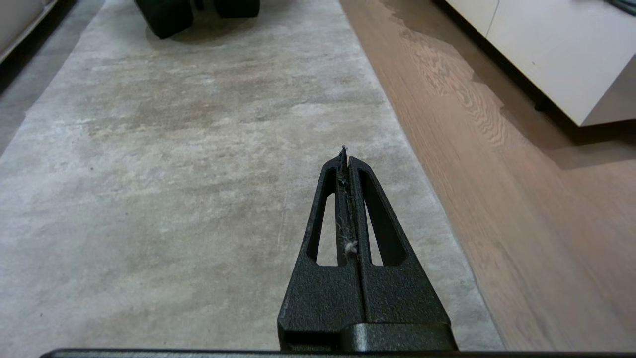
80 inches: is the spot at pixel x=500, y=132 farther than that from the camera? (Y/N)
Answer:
N
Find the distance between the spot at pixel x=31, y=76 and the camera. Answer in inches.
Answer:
56.1 inches
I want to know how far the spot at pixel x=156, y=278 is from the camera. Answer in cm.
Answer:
80.3 centimeters
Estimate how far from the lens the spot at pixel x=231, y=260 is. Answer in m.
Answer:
0.824 meters
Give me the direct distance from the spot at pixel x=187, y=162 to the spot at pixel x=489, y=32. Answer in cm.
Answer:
126.7 centimeters
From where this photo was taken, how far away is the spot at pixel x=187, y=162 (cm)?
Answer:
105.3 centimeters
